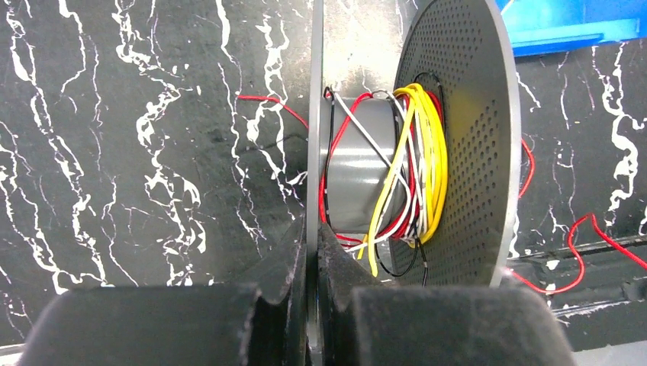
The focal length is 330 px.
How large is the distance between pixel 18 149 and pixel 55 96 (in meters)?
0.07

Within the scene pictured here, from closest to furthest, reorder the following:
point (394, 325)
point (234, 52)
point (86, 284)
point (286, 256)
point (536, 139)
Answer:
point (394, 325) < point (286, 256) < point (234, 52) < point (536, 139) < point (86, 284)

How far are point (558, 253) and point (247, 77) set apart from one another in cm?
37.7

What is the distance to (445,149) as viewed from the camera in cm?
14.8

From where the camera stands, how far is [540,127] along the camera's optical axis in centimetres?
32.9

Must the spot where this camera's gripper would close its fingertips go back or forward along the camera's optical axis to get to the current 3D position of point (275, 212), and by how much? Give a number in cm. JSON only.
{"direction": "forward", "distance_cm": 19.2}

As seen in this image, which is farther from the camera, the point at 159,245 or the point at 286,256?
the point at 159,245

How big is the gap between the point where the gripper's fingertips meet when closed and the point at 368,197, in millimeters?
37

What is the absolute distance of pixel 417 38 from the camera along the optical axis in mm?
194

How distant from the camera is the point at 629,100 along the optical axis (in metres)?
0.33

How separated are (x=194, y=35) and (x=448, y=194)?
0.28m

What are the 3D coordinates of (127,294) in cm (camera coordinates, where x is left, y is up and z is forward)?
(1.9, -1.1, 3.3)

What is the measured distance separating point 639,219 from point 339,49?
36.6 cm

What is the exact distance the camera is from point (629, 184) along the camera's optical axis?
34.2 centimetres

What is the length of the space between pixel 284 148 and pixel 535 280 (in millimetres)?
311

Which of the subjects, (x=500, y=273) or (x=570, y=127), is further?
(x=570, y=127)

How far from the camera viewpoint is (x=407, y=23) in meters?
0.31

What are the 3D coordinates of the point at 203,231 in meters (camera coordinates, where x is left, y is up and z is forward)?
(0.119, -0.047, 0.344)

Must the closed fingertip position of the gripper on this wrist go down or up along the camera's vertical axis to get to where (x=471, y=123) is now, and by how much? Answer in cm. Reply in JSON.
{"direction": "up", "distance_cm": 4.2}

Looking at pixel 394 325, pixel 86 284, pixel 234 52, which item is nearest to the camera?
pixel 394 325

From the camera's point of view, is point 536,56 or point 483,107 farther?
point 536,56

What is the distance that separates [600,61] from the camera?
1.040ft

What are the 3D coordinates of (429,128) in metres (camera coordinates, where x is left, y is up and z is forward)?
(-0.051, 0.026, 0.149)

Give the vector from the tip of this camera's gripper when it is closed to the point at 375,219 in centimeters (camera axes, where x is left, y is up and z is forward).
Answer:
(-3.0, 0.1, 1.2)

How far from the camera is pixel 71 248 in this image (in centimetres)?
34.5

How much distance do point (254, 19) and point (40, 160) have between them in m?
0.26

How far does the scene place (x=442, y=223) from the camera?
15.1cm
